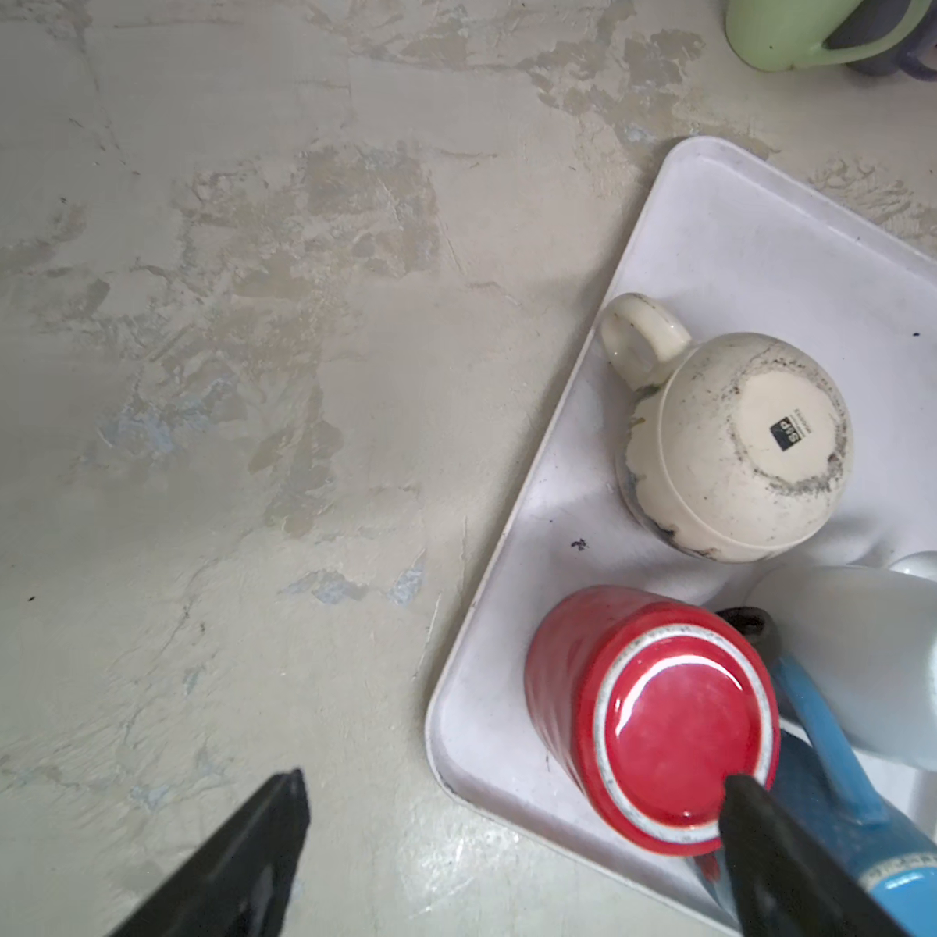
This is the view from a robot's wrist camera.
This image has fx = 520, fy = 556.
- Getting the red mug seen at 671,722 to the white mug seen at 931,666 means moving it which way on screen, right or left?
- right
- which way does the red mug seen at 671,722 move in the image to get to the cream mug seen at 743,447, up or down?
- up
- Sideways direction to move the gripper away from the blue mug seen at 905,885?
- left
